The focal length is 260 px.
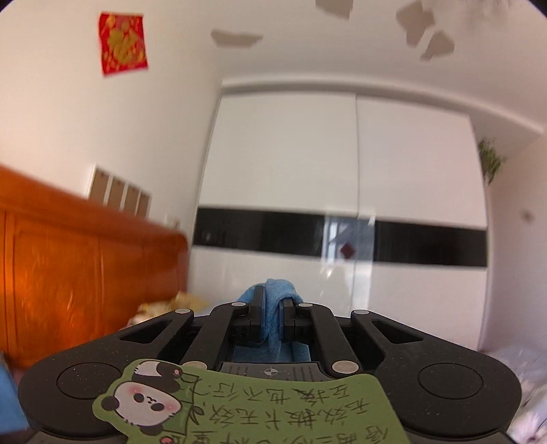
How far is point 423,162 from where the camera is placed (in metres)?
1.49

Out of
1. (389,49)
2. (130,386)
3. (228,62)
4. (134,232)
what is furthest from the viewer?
(228,62)

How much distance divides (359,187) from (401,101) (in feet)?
2.76

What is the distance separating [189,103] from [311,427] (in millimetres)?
1801

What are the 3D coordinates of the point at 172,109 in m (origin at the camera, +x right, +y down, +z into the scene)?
(-0.589, -0.749, 1.325)

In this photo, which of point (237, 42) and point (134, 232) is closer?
point (134, 232)

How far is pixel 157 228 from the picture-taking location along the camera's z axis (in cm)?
114.8

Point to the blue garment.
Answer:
[276, 307]

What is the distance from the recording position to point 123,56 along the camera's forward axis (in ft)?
2.72

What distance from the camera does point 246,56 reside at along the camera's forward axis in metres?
1.56

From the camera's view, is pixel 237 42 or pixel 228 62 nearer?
pixel 237 42

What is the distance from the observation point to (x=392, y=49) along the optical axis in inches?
49.49

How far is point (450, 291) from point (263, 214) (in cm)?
133.3

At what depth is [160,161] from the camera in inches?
51.10

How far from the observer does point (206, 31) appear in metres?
1.30

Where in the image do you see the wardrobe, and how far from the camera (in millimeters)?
(341,212), 1539 millimeters

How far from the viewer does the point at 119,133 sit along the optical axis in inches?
37.59

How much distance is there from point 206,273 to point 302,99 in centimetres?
142.9

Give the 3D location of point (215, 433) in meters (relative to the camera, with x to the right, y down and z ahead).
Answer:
(-0.011, 0.039, 0.038)
